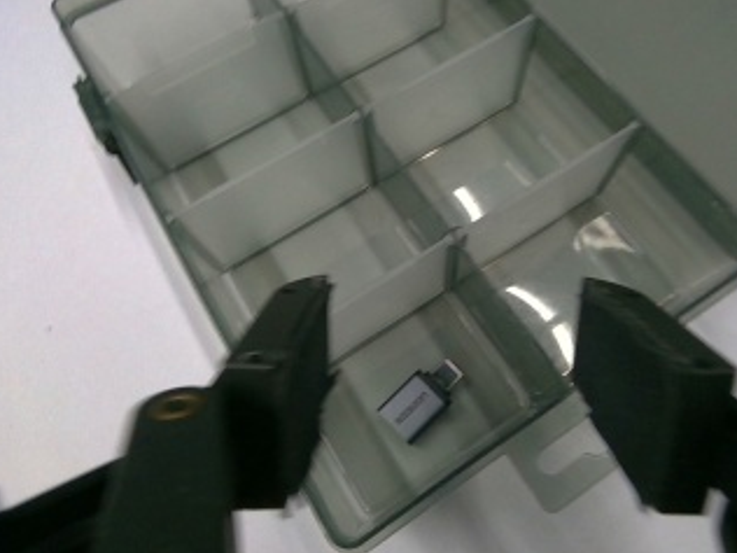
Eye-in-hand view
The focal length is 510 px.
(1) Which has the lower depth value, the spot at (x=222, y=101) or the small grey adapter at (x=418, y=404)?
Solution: small grey adapter at (x=418, y=404)
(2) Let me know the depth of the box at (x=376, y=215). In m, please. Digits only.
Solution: 0.181
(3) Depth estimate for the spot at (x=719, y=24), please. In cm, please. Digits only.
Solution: 19.2
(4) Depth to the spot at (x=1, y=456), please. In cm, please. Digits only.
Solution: 17.0
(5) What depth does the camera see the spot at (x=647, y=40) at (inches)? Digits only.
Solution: 7.6
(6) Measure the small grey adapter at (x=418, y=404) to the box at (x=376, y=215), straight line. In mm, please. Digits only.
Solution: 68
